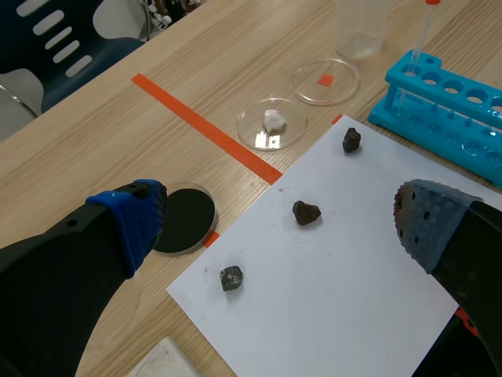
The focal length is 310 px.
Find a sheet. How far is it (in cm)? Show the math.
Position in the image: (337, 298)
Endpoints: (272, 185), (430, 347)
Span in pixels = sqrt((430 - 272)^2 + (347 - 185)^2) = 226 px
Physical span ≈ 21.0 cm
Distance from the camera = focal length * physical span / span in pixels = 310 * 21.0 / 226 = 28.8 cm
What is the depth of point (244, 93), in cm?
44.2
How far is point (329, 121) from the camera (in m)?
0.390
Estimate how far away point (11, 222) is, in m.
0.388
